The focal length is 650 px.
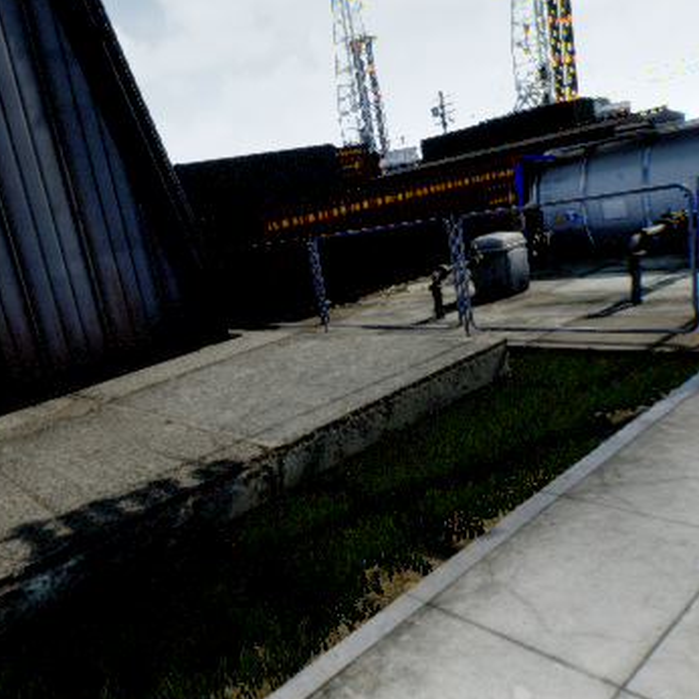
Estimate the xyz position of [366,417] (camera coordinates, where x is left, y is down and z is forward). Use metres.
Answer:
(-0.15, 0.80, 7.65)

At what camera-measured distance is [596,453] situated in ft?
21.8

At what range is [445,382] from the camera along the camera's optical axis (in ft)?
28.4

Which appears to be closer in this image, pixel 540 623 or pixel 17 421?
pixel 540 623

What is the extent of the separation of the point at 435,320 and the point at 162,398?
262 inches

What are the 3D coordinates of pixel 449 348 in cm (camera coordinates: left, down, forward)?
(-136, 0, 953)

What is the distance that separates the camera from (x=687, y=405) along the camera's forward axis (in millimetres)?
7486

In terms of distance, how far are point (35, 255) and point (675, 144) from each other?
14.6 metres

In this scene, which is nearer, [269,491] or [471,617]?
[471,617]

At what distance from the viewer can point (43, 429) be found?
8882mm

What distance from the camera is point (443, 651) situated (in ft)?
13.6

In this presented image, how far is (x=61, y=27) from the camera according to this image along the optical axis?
35.9 feet

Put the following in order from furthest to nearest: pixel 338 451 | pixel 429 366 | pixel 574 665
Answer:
pixel 429 366, pixel 338 451, pixel 574 665

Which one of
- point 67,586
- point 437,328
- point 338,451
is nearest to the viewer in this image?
point 67,586

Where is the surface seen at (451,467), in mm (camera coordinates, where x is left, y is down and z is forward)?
(-1002, 1229, 6830)

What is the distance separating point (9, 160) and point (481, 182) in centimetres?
1565

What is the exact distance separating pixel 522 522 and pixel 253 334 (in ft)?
28.8

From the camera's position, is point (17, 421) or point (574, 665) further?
point (17, 421)

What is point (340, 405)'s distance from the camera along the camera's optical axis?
777 cm

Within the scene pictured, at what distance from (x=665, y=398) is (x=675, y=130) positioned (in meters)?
11.6

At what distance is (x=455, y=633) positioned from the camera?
4.30 m

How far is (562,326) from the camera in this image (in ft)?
38.6

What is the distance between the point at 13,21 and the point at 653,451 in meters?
11.4
